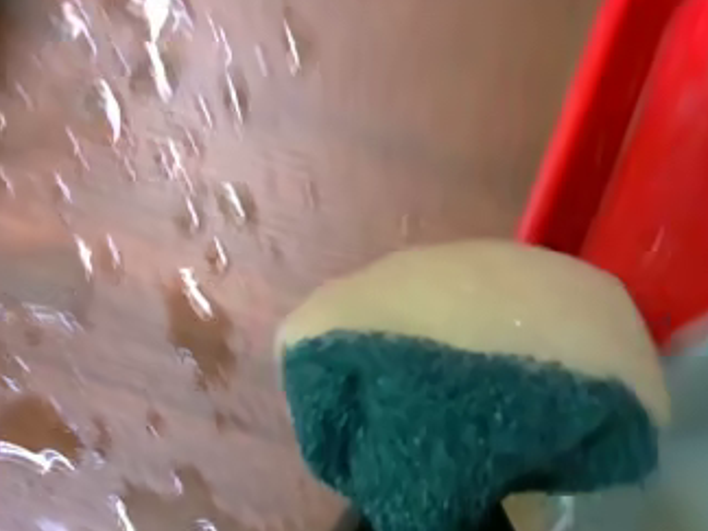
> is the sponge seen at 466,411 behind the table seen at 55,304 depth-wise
Nope
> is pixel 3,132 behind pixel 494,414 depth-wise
Yep
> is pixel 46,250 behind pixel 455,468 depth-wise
Yep
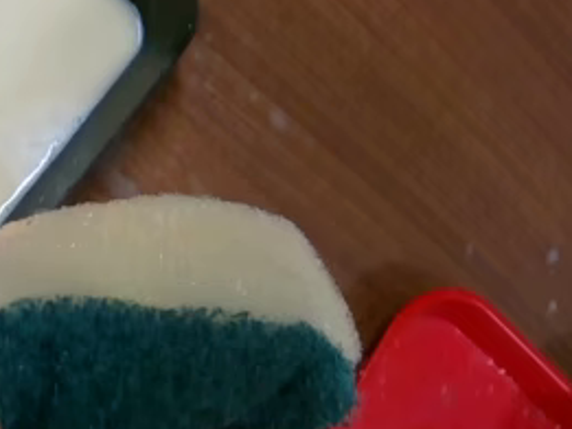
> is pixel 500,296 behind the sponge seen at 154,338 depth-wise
Yep
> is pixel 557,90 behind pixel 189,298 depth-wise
Yep
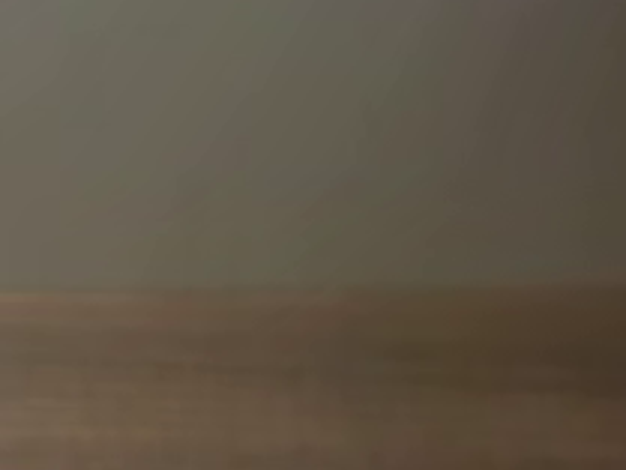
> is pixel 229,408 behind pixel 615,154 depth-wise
Nope
